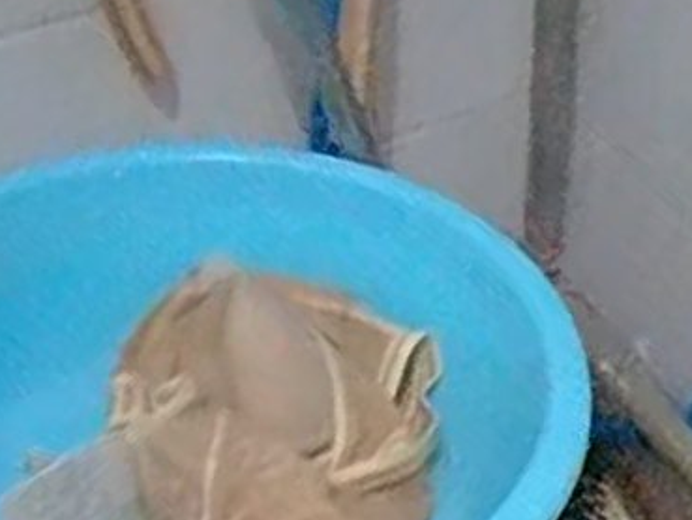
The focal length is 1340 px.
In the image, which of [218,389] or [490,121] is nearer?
[218,389]

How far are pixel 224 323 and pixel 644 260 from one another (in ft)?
1.000

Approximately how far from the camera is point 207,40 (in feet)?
2.620

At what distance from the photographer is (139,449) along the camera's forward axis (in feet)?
1.999

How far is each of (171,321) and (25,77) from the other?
16.9cm

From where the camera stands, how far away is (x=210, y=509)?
60.5cm

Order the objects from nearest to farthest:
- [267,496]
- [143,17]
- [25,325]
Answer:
[267,496] < [25,325] < [143,17]

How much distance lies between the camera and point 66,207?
68.6 centimetres

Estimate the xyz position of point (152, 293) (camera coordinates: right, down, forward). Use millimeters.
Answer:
(-103, 18, 722)

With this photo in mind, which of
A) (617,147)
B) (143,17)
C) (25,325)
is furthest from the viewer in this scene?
(617,147)

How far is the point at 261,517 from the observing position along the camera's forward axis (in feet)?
1.998

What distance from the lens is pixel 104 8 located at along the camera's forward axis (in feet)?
2.514

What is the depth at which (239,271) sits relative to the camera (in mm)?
733

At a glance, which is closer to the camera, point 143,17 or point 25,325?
point 25,325

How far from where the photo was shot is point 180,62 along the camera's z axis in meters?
0.802

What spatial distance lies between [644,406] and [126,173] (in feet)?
1.302

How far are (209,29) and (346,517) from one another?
0.319 m

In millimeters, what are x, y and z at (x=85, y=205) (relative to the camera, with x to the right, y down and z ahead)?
(-133, -28, 692)

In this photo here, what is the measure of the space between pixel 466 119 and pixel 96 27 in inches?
10.64

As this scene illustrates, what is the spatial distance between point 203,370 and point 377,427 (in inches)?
3.64

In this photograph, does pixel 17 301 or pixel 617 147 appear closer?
pixel 17 301

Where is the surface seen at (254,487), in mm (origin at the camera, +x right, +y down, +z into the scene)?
(-42, 103, 612)

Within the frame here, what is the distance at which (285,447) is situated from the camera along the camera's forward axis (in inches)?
24.60
